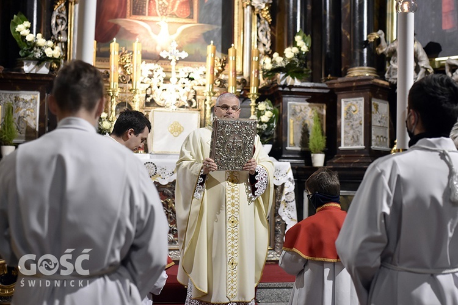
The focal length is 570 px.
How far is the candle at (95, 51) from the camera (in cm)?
765.6
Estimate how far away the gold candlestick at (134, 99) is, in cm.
735.9
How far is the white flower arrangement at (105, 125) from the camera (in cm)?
707.8
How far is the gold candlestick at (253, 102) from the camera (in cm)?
744.5
